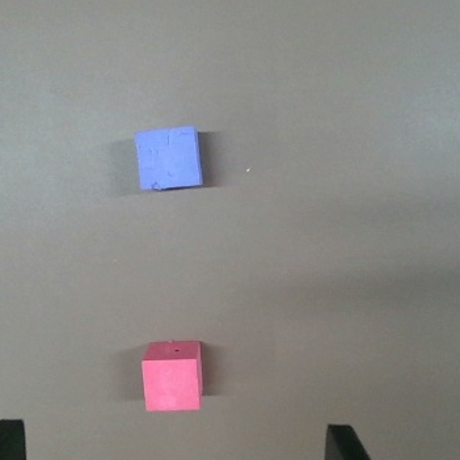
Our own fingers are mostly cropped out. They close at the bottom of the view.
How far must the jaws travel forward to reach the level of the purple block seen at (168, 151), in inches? 14.3 in from the fingertips.
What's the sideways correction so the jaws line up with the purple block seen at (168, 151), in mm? 31 mm left or so.
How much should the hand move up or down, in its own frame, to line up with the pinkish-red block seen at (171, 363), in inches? The gripper should go 3.2 in down.
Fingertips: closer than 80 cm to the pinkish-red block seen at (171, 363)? yep
